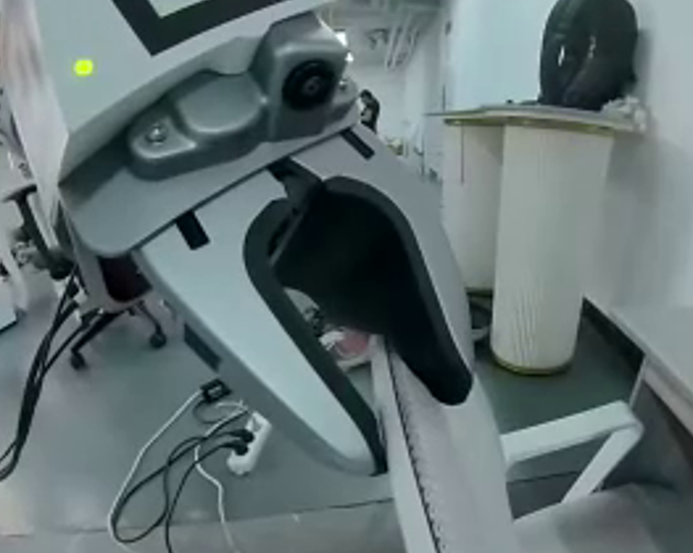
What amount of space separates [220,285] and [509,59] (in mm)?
2751

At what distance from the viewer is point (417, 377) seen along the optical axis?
0.492 ft

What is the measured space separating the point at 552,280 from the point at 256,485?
0.909m

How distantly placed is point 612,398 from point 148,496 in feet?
4.158

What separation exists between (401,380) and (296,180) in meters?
0.080

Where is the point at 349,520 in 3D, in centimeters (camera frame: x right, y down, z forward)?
(-2.3, 50.3, 75.4)

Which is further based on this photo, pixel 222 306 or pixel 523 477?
pixel 523 477

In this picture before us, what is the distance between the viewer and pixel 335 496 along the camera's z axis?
30.65 inches

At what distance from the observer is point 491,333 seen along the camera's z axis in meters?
1.236

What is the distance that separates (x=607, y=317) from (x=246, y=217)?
1.456 m

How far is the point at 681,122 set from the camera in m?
0.872

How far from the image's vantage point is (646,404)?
51.9 cm

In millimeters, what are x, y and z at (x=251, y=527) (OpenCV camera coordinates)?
(-235, 503, 759)

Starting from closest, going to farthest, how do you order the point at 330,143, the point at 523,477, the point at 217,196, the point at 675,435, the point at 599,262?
the point at 217,196 < the point at 330,143 < the point at 675,435 < the point at 523,477 < the point at 599,262

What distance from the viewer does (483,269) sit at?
66.07 inches

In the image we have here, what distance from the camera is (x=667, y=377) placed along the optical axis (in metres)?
0.412

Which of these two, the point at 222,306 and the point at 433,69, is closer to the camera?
the point at 222,306

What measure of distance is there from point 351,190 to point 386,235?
21 mm

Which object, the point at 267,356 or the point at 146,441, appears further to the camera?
the point at 146,441

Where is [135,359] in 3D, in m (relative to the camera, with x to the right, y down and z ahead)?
(-0.834, 0.271, 1.578)

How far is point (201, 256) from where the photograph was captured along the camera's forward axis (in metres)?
0.118

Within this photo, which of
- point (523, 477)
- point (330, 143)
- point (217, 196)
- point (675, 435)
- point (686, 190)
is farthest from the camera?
point (686, 190)

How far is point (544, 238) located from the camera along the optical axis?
975 mm
